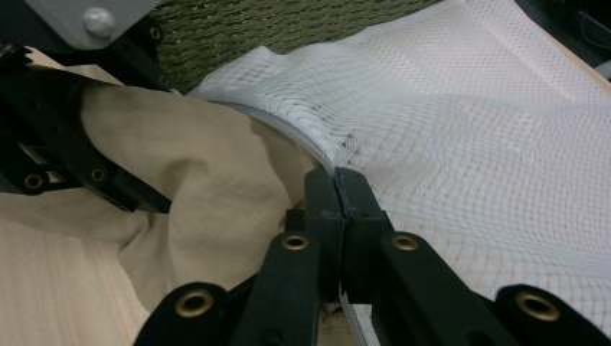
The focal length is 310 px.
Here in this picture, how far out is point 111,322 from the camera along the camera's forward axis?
0.671 feet

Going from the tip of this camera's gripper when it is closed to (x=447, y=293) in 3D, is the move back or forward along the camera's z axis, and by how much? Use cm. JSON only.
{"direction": "back", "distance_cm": 5.6}

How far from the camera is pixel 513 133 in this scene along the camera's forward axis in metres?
0.291

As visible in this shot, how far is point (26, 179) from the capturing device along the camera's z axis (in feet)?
0.378

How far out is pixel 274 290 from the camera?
58mm

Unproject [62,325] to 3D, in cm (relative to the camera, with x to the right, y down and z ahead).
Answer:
(-15.7, 9.9, 20.2)

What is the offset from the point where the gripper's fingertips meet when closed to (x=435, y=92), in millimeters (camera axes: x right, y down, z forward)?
(120, -85, 194)

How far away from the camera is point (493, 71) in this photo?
33.1 cm

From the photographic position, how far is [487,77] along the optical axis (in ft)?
1.072

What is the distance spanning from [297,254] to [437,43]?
0.348 meters

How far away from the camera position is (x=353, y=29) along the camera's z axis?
33.2cm

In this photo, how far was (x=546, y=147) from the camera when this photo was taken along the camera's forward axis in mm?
290

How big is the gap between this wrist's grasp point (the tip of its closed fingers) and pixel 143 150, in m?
0.071

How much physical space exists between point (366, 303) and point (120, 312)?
0.197m

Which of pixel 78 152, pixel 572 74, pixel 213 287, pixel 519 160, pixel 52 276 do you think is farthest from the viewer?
pixel 572 74

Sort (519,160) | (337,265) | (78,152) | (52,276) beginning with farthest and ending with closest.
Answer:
1. (519,160)
2. (52,276)
3. (78,152)
4. (337,265)

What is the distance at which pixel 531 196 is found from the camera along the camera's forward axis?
0.849 ft

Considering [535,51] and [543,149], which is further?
[535,51]

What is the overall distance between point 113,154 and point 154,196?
2.6cm

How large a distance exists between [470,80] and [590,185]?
14.3 centimetres

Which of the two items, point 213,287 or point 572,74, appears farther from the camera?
point 572,74

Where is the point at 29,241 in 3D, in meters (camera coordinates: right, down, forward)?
(-0.198, 0.049, 0.223)

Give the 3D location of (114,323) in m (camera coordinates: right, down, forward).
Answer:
(-0.125, 0.099, 0.204)

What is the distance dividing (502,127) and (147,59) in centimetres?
29.6

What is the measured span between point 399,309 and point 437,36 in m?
0.356

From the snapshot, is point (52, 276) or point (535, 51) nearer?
point (52, 276)

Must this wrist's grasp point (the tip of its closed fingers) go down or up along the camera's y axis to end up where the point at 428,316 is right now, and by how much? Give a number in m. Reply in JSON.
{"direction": "down", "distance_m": 0.017}
